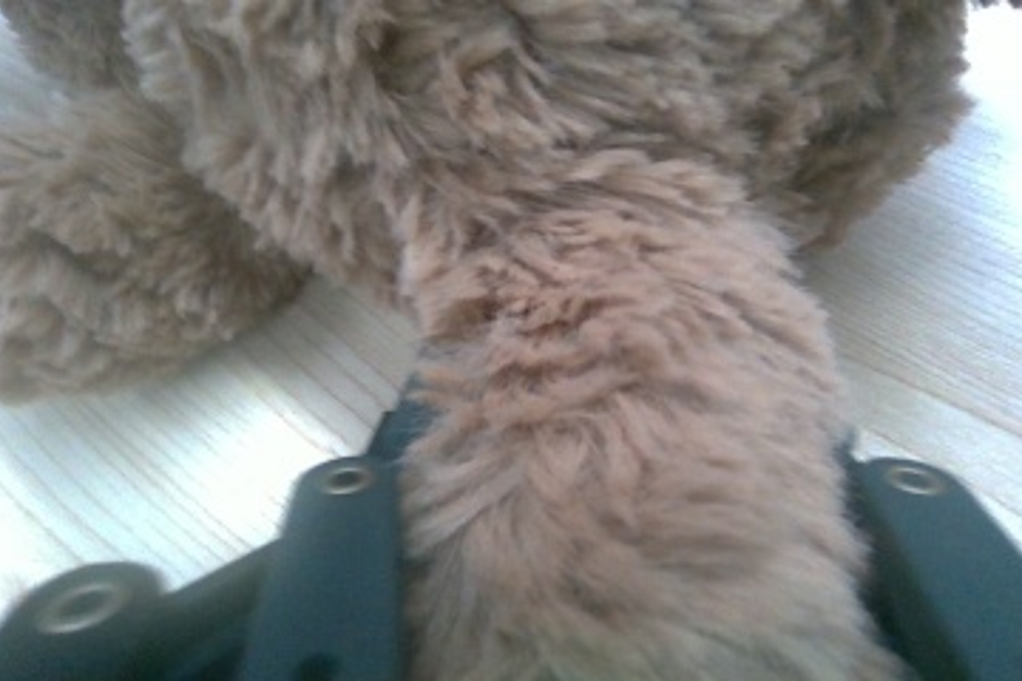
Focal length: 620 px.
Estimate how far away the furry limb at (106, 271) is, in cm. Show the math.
Actual span ≈ 5.7 cm
Edge pixels: (66, 104), (132, 377)
Span in pixels = √((132 - 66)² + (377 - 104)²) = 281 px
Distance = focal length × actual span / span in pixels = 620 × 5.7 / 281 = 12.6 cm
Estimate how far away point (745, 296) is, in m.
0.077
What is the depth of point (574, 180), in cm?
8.3
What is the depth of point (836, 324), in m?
0.130
